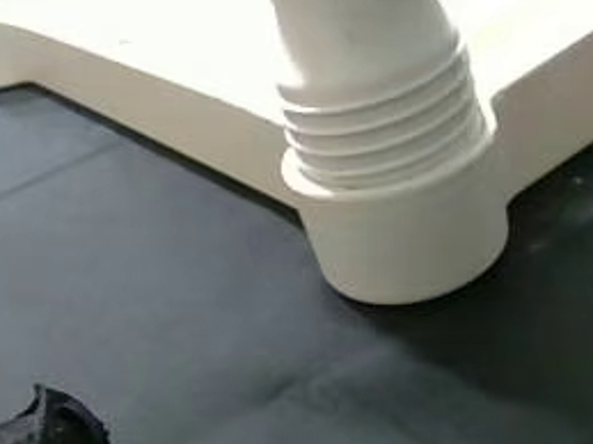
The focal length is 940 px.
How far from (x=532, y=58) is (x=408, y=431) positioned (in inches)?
3.82

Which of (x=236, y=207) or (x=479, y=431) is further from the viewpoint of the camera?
(x=236, y=207)

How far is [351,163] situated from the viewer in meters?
0.204

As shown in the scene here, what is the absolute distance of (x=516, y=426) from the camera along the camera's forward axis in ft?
0.593

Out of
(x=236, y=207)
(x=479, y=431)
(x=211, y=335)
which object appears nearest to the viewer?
(x=479, y=431)

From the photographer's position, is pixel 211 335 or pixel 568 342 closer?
pixel 568 342

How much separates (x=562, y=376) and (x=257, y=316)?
0.277 feet

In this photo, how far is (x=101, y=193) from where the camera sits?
1.128ft

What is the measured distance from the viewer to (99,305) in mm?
274

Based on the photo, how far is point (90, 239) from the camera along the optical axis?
31.5 cm

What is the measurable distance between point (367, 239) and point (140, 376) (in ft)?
0.225

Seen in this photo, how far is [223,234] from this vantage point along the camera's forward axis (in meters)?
0.290

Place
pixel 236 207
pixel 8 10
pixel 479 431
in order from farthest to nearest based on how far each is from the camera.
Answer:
1. pixel 8 10
2. pixel 236 207
3. pixel 479 431

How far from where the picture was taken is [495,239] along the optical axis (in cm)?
22.2

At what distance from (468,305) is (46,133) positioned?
25.1 centimetres

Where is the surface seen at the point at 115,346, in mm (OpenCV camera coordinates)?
(-48, 34, 251)

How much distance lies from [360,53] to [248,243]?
0.100 meters

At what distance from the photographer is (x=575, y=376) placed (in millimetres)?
187

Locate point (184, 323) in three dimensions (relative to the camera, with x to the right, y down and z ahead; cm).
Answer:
(-3.0, 2.8, 25.0)

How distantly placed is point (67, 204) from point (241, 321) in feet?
0.413

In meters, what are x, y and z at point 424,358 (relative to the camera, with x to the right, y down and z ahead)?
(0.028, 0.030, 0.206)

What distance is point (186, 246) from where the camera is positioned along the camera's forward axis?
0.290 metres
